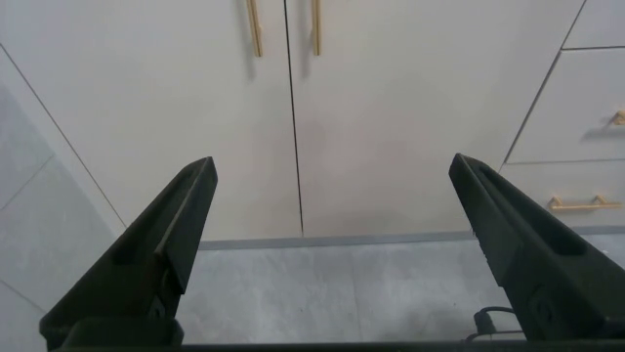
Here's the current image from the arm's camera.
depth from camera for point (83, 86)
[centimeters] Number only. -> 47
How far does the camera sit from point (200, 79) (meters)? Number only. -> 0.47
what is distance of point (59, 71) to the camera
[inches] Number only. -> 18
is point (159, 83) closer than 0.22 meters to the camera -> no
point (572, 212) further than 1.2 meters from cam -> no
